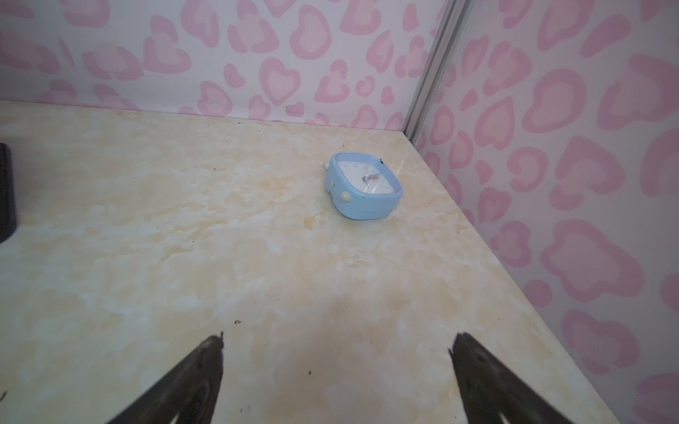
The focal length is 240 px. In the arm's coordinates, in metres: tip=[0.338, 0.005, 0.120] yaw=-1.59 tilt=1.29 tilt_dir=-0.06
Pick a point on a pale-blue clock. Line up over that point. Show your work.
Pale-blue clock: at (361, 190)
Where the gripper would land: (311, 410)
Gap right in the picture ≈ 0.040 m
Gap up in the picture ≈ 0.183 m
Picture right, in the arm's axes = (cos(yaw), sin(yaw)) = (cos(-1.59), sin(-1.59)) = (-0.019, -1.000)
Picture up, in the arm's axes = (-sin(yaw), cos(yaw)) = (1.000, -0.019)
Move = gap right × picture right + gap up × picture up = 0.040 × (-0.019, -1.000) + 0.183 × (1.000, -0.019) = (0.182, -0.043) m
Target = tip + move = (0.338, 0.005) + (0.182, -0.043) = (0.520, -0.038) m
Distance to move = √(0.182² + (-0.043)²) = 0.187 m
Lined up to begin with (within 0.02 m)? 0.187 ≥ 0.02, so no
